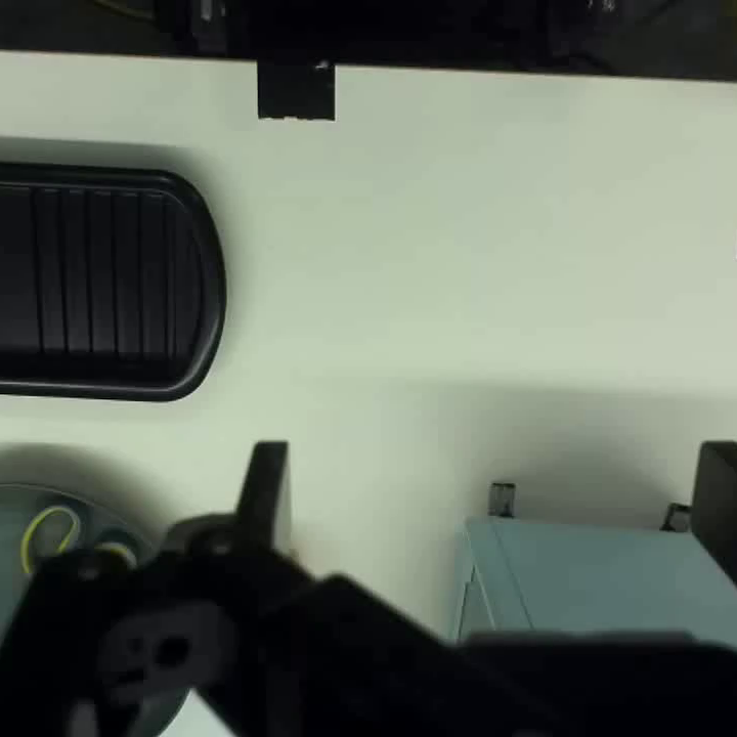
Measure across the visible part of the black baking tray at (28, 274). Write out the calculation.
True span: about 15.2 cm
Opposite edges: (20, 393), (31, 164)
Span in the image = sqrt((31 - 20)^2 + (393 - 164)^2) = 229 px
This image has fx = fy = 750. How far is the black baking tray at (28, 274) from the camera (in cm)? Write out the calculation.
Depth = focal length * true span / span in the image = 750 * 15.2 / 229 = 49.8 cm
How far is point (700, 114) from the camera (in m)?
0.480
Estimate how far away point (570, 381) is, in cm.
53.1
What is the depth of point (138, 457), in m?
0.550
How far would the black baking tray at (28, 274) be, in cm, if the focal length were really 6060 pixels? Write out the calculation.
Depth = focal length * true span / span in the image = 6060 * 15.2 / 229 = 402.2 cm
